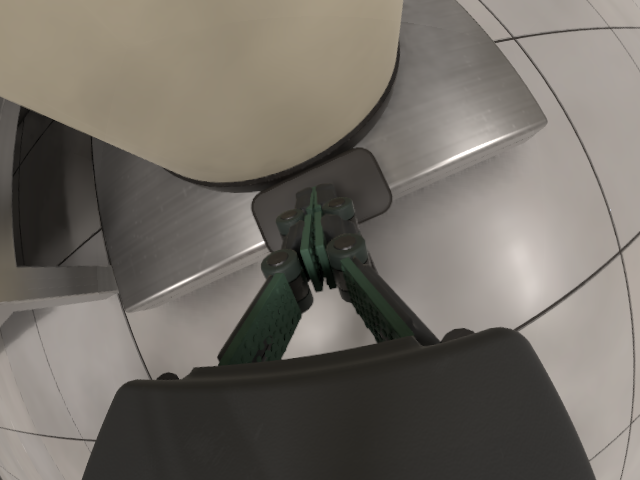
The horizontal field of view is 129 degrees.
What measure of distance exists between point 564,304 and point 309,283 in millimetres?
304

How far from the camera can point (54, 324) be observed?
13.92 inches

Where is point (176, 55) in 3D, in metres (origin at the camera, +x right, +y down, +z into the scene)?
(-0.042, -0.054, 0.063)

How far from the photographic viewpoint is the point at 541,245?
0.827 feet

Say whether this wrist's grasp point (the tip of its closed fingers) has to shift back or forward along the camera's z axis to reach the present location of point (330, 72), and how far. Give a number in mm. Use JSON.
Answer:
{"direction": "back", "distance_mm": 61}

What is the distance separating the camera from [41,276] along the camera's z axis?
18.3 centimetres

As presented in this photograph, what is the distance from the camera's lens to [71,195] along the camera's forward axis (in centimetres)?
35.6

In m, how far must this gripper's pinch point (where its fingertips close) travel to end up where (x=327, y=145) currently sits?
0.048

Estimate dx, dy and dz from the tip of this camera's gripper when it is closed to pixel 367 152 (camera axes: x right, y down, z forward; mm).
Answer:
(33, -45, 16)

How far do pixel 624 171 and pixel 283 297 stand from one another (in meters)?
0.482

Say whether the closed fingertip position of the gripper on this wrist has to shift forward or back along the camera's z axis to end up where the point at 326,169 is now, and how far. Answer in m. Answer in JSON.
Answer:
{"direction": "forward", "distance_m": 0.020}

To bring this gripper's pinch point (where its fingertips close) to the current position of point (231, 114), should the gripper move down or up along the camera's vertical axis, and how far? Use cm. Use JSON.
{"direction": "up", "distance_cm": 3.6}

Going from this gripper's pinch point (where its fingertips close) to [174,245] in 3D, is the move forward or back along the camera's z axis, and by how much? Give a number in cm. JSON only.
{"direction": "forward", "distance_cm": 5.6}

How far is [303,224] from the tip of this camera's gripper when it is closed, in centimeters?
3.6

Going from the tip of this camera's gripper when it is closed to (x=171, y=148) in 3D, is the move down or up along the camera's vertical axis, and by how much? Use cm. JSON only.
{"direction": "up", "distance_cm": 3.0}

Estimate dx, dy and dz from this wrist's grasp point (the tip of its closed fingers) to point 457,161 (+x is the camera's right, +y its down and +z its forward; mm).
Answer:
(107, -46, 28)

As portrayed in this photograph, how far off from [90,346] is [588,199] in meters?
0.750

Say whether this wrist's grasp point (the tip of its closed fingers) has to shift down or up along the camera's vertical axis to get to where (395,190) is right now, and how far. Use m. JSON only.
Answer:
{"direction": "up", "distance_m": 0.022}

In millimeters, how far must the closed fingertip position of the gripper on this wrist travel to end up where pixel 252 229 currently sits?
70

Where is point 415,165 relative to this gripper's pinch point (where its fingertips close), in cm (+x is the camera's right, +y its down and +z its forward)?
(7.2, -4.1, 3.1)
